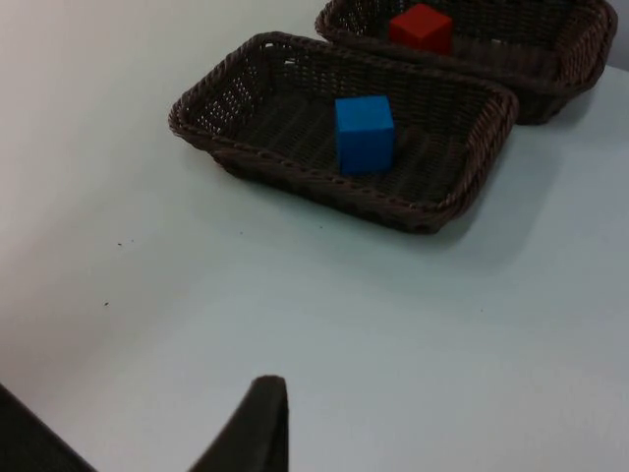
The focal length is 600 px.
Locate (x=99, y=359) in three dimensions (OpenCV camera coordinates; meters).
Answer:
(-0.163, 0.081, 0.459)

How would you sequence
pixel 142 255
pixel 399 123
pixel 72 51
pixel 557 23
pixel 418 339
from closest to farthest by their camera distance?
pixel 418 339 < pixel 142 255 < pixel 399 123 < pixel 557 23 < pixel 72 51

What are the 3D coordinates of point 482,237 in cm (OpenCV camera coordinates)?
(14.8, -1.4, 52.7)

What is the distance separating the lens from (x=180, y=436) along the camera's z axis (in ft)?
1.362

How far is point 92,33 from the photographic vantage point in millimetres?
792

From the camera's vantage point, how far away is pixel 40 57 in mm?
757

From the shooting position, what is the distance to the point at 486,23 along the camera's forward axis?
0.710m

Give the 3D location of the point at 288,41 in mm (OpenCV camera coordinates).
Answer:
(-26, -225, 640)

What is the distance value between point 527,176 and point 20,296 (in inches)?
18.39

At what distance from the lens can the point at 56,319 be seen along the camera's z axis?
486 mm

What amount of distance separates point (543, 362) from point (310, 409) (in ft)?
0.571

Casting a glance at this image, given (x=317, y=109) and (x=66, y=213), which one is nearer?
(x=66, y=213)

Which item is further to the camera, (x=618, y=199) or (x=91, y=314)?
(x=618, y=199)

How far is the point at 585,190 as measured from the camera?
0.560 metres

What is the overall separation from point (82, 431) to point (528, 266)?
0.367m

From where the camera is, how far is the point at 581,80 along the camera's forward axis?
1.839ft

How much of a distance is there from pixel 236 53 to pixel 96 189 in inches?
7.84

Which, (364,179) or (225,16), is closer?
(364,179)

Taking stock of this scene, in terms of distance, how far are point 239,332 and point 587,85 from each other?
38.8cm

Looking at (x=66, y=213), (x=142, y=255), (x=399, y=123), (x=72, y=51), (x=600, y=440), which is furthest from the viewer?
(x=72, y=51)

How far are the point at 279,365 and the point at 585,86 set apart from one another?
0.378 metres

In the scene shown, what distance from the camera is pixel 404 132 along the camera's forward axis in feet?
1.989

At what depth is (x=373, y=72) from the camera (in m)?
0.608
